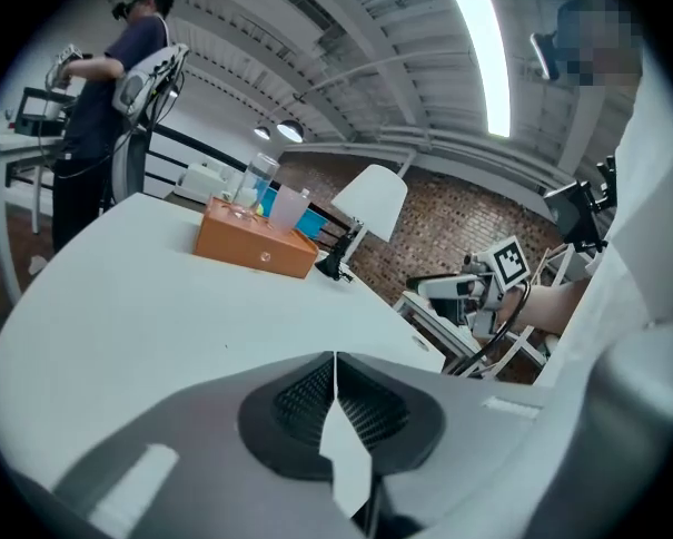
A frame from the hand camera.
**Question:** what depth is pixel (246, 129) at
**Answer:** The distance from the camera to pixel (246, 129) is 354 cm.

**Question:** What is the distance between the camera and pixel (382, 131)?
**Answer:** Along the camera's viewing axis, pixel (382, 131) is 244 cm out.

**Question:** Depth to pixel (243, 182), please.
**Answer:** Pixel (243, 182) lies at roughly 28 cm from the camera.

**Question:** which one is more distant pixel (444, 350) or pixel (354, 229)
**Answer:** Comparing pixel (354, 229) and pixel (444, 350), the more distant object is pixel (444, 350).

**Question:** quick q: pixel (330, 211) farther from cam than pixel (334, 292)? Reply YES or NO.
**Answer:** YES

